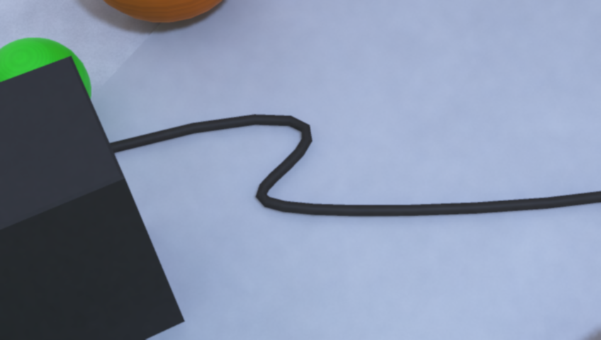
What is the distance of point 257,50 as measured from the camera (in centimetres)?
33.1

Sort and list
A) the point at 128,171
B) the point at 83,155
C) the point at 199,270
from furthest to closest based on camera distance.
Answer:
the point at 128,171 > the point at 199,270 > the point at 83,155

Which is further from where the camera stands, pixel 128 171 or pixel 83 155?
pixel 128 171

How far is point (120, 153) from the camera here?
306mm

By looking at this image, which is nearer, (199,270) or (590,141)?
(199,270)

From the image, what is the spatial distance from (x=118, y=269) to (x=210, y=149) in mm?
96

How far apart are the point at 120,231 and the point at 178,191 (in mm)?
94

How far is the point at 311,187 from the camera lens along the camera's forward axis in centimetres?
29.6

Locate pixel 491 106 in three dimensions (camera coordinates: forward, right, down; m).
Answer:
(0.314, 0.077, -0.025)

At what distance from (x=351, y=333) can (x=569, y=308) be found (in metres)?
0.08

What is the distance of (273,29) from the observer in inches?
13.25

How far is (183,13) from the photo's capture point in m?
0.31

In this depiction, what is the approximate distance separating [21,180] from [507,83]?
8.11 inches

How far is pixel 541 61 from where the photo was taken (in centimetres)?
32.5

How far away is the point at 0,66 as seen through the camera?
0.918 feet

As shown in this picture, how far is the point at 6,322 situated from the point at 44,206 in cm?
5.1

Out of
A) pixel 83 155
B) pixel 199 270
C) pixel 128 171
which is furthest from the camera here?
pixel 128 171

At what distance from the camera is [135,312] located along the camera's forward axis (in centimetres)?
24.5

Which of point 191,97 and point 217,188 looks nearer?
point 217,188

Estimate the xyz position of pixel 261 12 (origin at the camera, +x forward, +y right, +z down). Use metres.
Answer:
(0.342, -0.017, -0.069)

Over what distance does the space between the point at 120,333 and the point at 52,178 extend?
0.09 meters

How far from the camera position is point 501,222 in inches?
11.32

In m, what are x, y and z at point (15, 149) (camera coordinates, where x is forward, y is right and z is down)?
(0.188, -0.069, -0.005)
